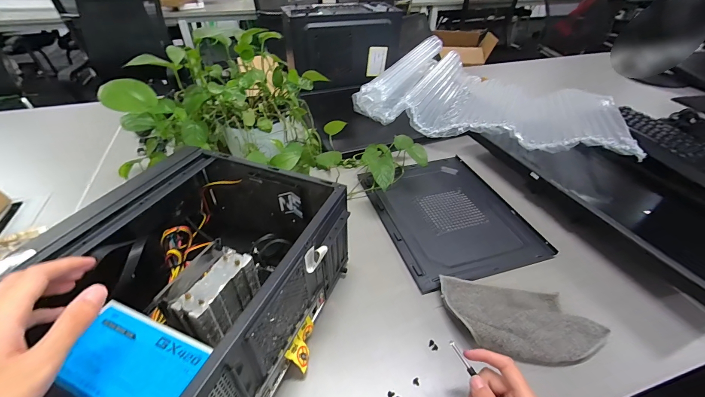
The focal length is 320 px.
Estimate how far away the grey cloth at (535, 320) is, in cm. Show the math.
Endpoints: (443, 304), (610, 331)
Physical span ≈ 24.7 cm
Span in pixels = √((610 - 443)² + (331 - 304)²) = 169 px
Depth = focal length · physical span / span in pixels = 320 · 24.7 / 169 = 46.8 cm
